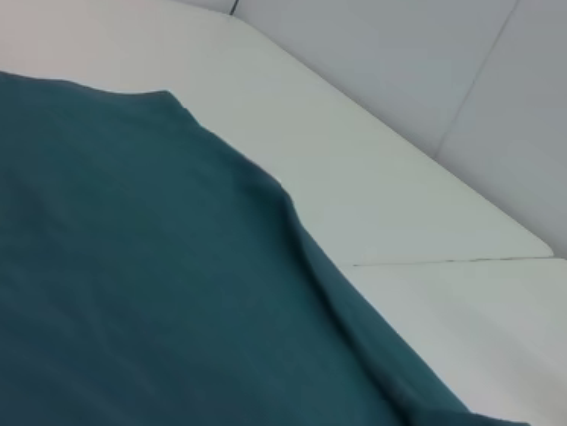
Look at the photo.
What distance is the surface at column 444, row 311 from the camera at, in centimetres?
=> 68.7 cm
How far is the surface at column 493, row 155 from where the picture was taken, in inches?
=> 40.1 in
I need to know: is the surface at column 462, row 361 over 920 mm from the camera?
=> No
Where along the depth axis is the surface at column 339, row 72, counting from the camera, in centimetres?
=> 118.4 cm
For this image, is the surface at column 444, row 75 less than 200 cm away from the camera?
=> Yes
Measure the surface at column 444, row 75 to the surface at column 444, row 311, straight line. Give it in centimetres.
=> 44.9 cm
